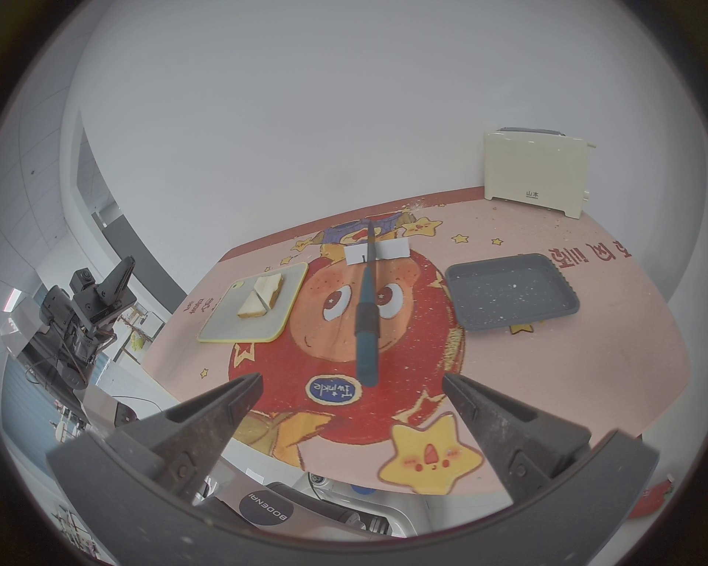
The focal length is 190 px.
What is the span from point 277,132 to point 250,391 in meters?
0.642

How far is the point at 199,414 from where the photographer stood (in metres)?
0.049

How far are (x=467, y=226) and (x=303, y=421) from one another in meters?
0.409

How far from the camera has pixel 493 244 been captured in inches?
10.78

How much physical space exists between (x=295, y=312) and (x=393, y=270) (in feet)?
0.585

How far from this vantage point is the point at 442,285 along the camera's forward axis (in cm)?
25.4

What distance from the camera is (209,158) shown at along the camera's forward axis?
0.521 m

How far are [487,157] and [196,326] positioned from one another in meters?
0.803

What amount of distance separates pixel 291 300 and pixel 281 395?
0.549 ft

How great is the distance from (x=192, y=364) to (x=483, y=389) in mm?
462

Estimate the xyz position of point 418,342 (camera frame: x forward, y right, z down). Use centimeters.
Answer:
(20.5, 7.4, 6.7)

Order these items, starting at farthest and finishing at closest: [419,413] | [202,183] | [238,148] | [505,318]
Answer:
1. [202,183]
2. [238,148]
3. [505,318]
4. [419,413]

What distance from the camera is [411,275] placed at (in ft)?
0.948

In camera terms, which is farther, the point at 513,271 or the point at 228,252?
the point at 228,252

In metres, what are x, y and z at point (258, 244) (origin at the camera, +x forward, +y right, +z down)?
(0.664, -0.353, -0.143)

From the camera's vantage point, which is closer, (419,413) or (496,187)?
(419,413)

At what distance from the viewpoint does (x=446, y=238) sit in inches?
12.85

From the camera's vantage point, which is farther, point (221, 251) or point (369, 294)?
point (221, 251)

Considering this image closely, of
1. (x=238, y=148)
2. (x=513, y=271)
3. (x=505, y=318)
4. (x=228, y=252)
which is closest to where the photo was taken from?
(x=505, y=318)

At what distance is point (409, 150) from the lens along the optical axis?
0.432 metres

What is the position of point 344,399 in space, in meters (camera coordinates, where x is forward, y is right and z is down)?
(0.183, -0.009, 0.123)

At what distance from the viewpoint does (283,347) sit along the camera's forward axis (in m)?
0.265

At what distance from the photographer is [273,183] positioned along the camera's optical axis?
1.846 ft
